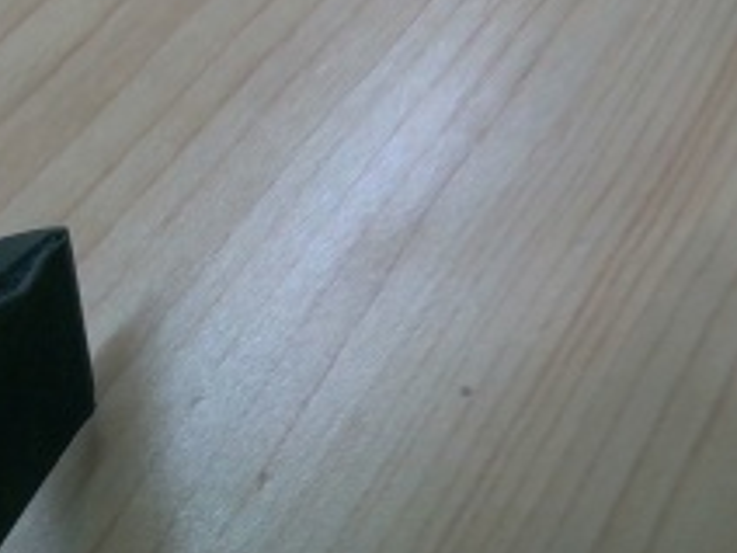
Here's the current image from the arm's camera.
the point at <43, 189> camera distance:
5 inches
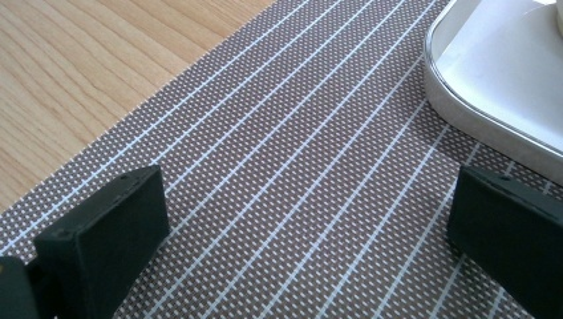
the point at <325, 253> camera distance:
4 inches
